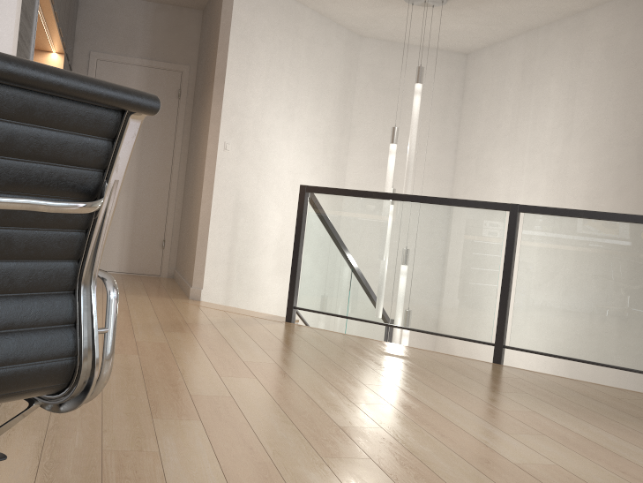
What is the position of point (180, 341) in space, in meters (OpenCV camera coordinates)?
(-0.81, 0.57, 4.46)

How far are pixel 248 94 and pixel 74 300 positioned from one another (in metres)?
5.32

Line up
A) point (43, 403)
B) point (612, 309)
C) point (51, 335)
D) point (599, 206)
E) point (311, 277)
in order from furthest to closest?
point (599, 206) > point (311, 277) > point (612, 309) > point (43, 403) > point (51, 335)

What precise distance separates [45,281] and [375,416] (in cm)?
217

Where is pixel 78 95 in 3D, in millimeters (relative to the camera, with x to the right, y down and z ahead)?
(-375, -225, 1190)

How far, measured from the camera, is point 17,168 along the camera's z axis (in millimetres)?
1204

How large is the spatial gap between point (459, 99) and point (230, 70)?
3167 mm

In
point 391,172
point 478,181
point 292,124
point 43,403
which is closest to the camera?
point 43,403

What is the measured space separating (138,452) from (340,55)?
19.7 feet

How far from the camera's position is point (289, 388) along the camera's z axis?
3.60 m

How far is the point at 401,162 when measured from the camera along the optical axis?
8.41 metres

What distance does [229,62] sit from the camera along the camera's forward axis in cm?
628

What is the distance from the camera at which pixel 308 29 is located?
726 centimetres

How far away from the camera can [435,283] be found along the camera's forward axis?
17.0ft

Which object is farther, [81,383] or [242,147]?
[242,147]

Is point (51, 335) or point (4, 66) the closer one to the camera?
point (4, 66)

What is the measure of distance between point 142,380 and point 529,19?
5.06m

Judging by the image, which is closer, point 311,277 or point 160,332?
point 160,332

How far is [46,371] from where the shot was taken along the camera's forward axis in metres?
1.36

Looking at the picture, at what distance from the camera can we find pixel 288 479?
2.40m

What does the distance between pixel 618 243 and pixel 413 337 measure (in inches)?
163

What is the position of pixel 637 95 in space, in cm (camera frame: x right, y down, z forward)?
(229, -106, 576)

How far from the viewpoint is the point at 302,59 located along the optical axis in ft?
23.7
